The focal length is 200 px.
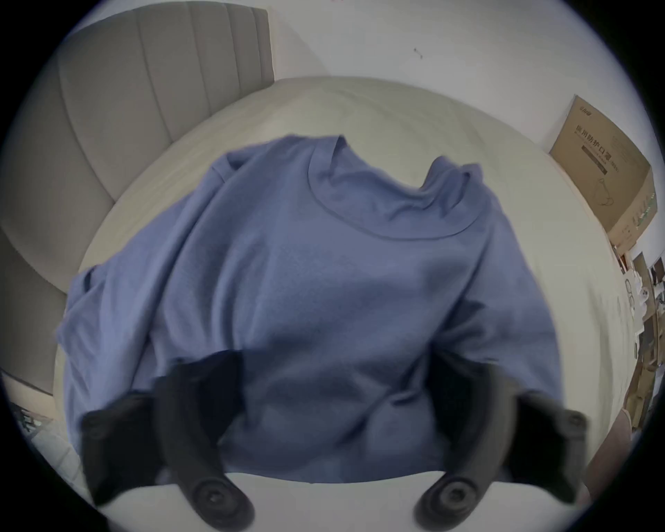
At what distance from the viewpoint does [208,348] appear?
0.279 feet

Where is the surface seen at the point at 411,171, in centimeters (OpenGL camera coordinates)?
(7.4, 9.0, -16.3)

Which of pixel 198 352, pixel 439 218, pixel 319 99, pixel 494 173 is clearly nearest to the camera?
pixel 198 352

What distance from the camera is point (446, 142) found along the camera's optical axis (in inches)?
8.34

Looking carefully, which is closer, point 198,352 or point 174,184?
point 198,352

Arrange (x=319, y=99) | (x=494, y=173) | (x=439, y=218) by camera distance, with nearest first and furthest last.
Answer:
(x=439, y=218)
(x=494, y=173)
(x=319, y=99)

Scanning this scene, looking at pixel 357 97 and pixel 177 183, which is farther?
pixel 357 97

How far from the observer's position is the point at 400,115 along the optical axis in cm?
25.6

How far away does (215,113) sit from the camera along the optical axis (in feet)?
0.983

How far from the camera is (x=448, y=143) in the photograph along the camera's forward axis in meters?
0.211

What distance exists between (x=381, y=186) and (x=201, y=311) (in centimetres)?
13.7

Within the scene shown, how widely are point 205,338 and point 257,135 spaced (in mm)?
234

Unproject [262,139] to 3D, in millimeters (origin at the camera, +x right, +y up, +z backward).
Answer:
(-84, 152, -193)

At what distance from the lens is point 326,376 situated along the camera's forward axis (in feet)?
0.250

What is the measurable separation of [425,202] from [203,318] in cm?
15.9

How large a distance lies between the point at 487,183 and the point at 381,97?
335 mm

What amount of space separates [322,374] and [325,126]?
0.853 feet

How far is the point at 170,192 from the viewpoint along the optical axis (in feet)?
0.498

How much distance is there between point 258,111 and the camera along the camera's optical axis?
263mm

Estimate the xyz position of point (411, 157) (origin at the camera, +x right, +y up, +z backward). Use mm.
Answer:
(83, 115, -177)

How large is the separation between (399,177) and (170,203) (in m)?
0.220

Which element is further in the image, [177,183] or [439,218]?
[177,183]

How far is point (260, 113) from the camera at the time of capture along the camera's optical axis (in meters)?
0.255
